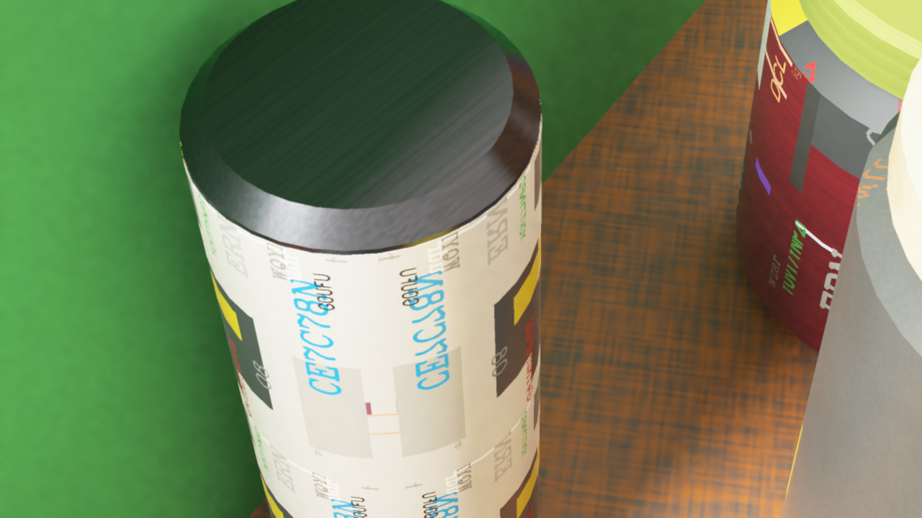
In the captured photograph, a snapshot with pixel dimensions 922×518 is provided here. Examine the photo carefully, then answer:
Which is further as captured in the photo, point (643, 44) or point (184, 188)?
point (643, 44)

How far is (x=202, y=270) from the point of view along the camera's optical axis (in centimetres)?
28.4

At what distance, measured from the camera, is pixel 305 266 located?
0.22m

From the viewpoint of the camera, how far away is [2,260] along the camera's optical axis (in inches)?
9.30

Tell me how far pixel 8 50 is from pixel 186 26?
0.121ft

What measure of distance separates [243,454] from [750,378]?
0.376 feet

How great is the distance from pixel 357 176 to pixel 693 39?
227mm

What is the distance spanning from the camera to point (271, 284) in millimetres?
231

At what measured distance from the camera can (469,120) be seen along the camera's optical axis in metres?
0.23

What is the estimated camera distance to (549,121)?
386 mm

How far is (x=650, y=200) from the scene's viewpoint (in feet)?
1.30

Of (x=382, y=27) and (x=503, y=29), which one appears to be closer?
(x=382, y=27)

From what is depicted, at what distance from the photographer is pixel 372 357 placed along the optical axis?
0.24 m

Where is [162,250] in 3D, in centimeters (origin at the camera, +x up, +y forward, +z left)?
(0.2, 27.0, 5.0)

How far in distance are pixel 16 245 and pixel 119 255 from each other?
2.6cm

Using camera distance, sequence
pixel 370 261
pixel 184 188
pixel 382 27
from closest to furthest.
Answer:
1. pixel 370 261
2. pixel 382 27
3. pixel 184 188

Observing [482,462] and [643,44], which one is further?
[643,44]

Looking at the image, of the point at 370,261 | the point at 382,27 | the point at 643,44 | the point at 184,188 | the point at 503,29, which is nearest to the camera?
the point at 370,261

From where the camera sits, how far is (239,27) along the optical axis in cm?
26.1

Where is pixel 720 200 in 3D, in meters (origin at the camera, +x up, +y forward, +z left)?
(0.014, 0.395, -0.063)

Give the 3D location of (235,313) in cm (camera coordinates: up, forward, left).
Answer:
(-0.8, 24.7, 3.4)

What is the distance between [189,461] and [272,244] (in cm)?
10.0

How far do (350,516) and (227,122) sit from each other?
0.262ft
